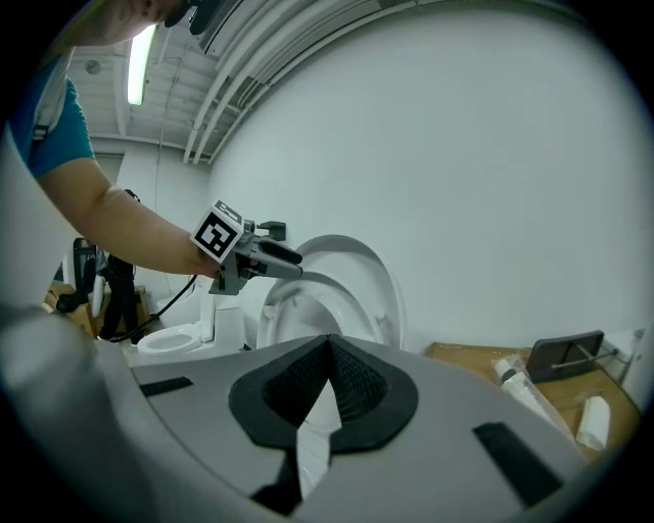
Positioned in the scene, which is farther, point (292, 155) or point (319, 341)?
point (292, 155)

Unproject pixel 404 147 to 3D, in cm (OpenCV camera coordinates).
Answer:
(26.6, -40.1, 45.0)

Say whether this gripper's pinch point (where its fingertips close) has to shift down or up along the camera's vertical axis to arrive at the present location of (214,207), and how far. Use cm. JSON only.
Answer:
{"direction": "up", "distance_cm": 12.8}

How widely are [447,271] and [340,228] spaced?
41.0 cm

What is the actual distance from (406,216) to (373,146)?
0.315 m

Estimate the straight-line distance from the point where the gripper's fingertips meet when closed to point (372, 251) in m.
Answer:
0.219

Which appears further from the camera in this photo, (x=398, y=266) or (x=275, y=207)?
(x=275, y=207)

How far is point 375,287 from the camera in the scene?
30.4 centimetres

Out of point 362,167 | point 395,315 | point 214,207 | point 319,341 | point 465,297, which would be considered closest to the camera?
point 319,341

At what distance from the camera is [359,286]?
325mm

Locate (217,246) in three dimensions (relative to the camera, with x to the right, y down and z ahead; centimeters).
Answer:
(-16.8, -2.0, 20.2)

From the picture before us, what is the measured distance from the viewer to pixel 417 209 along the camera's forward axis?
446 mm

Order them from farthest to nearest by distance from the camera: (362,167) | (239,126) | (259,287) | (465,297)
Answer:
(239,126) > (259,287) > (362,167) > (465,297)

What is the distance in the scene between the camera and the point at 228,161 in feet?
4.815

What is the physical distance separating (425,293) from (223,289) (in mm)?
536

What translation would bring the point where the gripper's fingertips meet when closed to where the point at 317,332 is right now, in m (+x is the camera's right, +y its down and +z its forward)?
(-0.023, 0.129, 0.260)

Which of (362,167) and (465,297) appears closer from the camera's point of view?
(465,297)

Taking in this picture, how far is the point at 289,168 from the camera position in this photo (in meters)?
0.798

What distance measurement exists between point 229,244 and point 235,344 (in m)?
0.994

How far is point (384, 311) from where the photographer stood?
0.282m

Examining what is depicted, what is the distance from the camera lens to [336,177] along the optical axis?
2.038 ft

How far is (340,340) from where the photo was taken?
0.104 metres

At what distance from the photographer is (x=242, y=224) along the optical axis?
0.232 m

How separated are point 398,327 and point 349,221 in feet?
1.443

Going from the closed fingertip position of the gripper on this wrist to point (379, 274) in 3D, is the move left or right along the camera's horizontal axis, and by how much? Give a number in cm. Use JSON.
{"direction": "right", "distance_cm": 10.7}

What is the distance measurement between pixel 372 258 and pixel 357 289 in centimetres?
7.4

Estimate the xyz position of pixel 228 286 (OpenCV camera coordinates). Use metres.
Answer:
(-0.187, 0.049, 0.255)
